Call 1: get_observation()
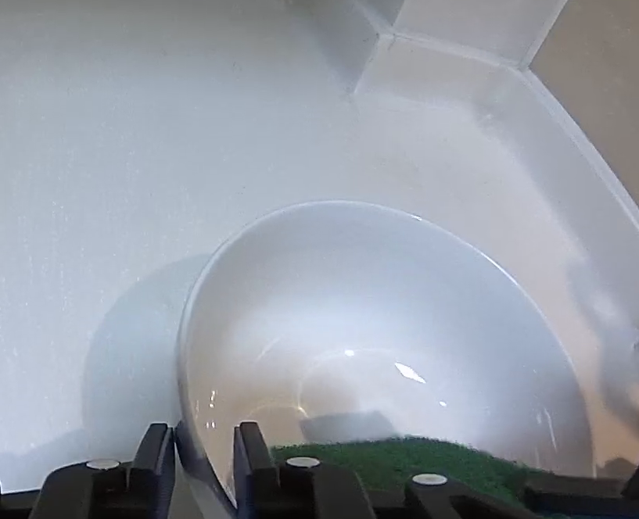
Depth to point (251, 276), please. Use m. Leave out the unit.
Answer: 0.200
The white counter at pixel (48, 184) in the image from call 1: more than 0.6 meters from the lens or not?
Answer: No
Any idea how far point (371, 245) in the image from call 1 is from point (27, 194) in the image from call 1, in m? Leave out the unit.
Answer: 0.166
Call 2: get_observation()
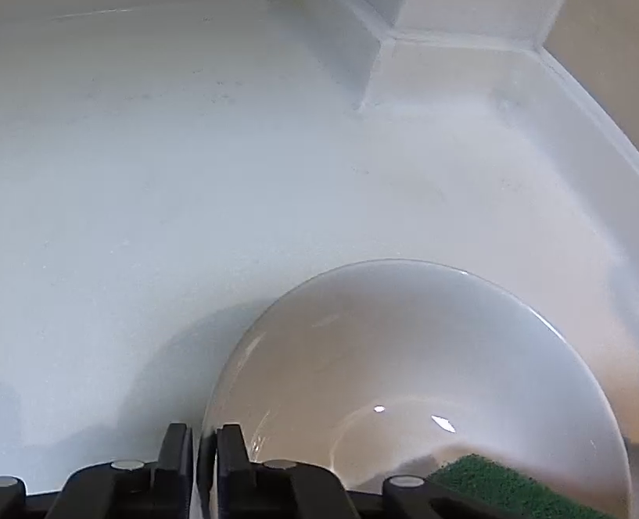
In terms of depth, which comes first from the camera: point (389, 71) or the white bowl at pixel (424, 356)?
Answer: white bowl at pixel (424, 356)
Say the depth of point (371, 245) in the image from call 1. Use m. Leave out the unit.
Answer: 0.224
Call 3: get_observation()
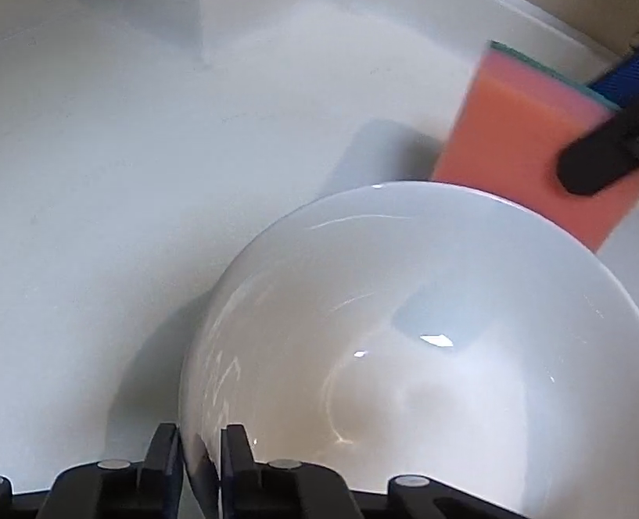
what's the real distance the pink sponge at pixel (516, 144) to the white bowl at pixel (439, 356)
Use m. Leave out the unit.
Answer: 0.082
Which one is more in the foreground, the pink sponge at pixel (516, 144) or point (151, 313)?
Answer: pink sponge at pixel (516, 144)
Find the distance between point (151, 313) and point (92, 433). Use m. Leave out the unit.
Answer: 0.059
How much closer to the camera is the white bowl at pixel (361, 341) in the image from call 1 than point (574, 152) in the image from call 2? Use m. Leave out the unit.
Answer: 0.171
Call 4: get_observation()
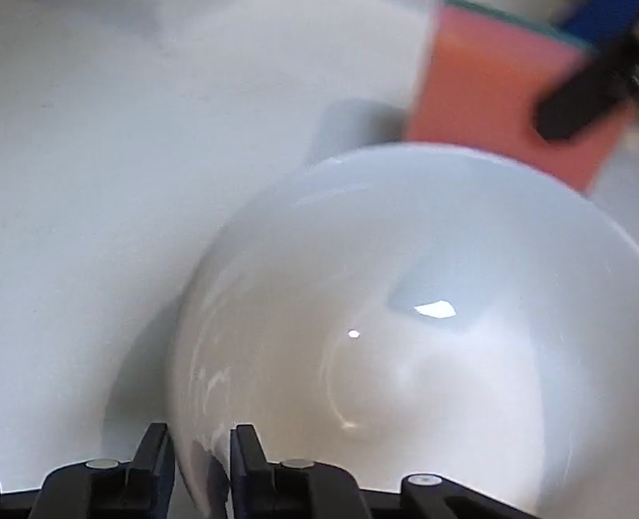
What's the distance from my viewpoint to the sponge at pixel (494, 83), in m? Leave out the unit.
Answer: 0.178
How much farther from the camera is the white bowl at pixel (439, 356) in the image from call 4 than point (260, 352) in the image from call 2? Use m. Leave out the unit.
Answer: 0.029
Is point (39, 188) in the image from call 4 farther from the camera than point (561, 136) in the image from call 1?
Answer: No
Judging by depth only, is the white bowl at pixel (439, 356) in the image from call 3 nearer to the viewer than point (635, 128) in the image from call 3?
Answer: No
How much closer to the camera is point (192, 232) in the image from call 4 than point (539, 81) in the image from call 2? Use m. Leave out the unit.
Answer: 0.159
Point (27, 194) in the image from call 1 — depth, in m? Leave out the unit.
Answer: 0.259
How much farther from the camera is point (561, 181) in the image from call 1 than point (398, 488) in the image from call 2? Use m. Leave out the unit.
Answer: 0.351
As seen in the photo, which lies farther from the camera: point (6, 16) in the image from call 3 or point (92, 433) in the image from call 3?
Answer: point (6, 16) in the image from call 3
